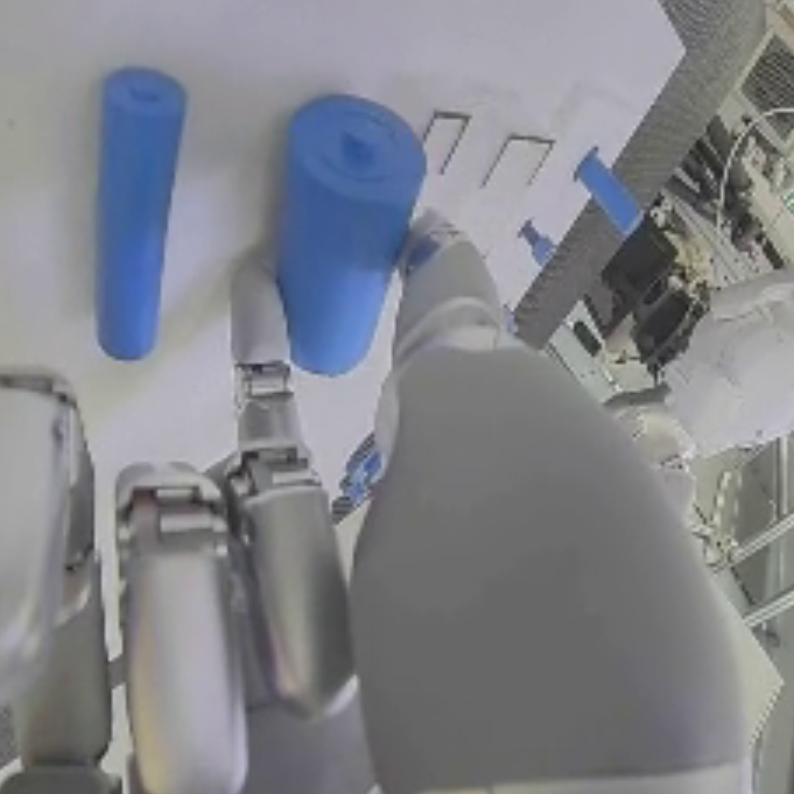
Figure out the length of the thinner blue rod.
48 mm.
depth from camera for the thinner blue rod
73 mm.
